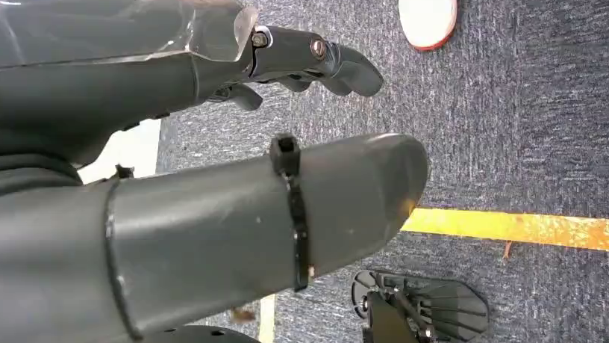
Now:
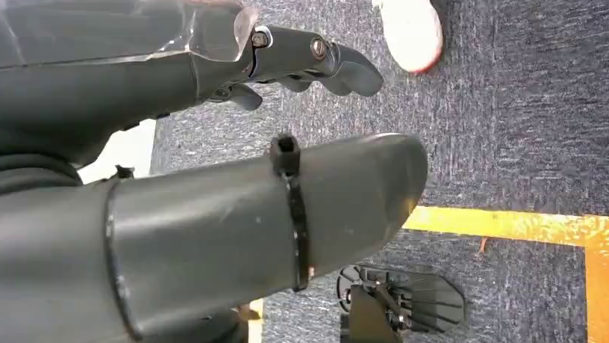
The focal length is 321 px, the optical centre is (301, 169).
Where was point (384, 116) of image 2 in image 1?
[398, 115]
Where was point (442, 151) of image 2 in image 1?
[461, 151]
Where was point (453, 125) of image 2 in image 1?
[472, 123]
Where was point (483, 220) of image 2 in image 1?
[507, 223]
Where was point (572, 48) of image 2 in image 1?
[602, 40]
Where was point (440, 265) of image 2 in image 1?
[461, 271]
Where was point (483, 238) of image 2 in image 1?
[508, 243]
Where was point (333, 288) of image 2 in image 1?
[347, 294]
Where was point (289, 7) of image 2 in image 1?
[296, 3]
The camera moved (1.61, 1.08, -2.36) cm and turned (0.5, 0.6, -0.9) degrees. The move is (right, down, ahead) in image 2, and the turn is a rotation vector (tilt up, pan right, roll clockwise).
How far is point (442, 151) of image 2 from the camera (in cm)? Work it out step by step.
Match in image 1: (461, 151)
Lens distortion: small
With the camera's turn undone = (461, 151) rotated by (-0.5, -0.6, 0.9) degrees = (457, 156)
Parallax in x = 457 - 442 = 15 px
Pixels from centre = 457 - 301 = 156 px
Depth = (focal length * move right - pixels from centre * move ahead) / parallax = (321 * 1.61 - 156 * (-2.36)) / 15 = (516.81 - (-368.16)) / 15 = 884.97 / 15 = 59.0 cm
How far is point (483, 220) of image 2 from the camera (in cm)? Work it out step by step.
Match in image 1: (507, 223)
Lens distortion: small
With the camera's turn undone = (507, 223) rotated by (-0.5, -0.6, 0.9) degrees = (502, 229)
Parallax in x = 502 - 483 = 19 px
Pixels from centre = 502 - 301 = 201 px
Depth = (focal length * move right - pixels from centre * move ahead) / parallax = (321 * 1.61 - 201 * (-2.36)) / 19 = (516.81 - (-474.36)) / 19 = 991.17 / 19 = 52.2 cm
